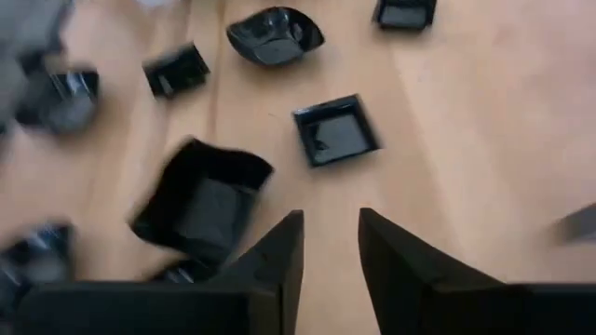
The depth of the spot at pixel <506, 62> is 28.5 centimetres.
Between the spot at pixel <224, 105> and the spot at pixel <86, 268>, the greater distance from the camera belongs to the spot at pixel <224, 105>.
Of the spot at pixel <139, 315> and the spot at pixel <456, 144>, the camera is closer to the spot at pixel <139, 315>.
By my estimate, the spot at pixel <311, 107> is 27.4 centimetres from the camera.
The distance from the camera to the spot at pixel <10, 309> is 20.6 centimetres.
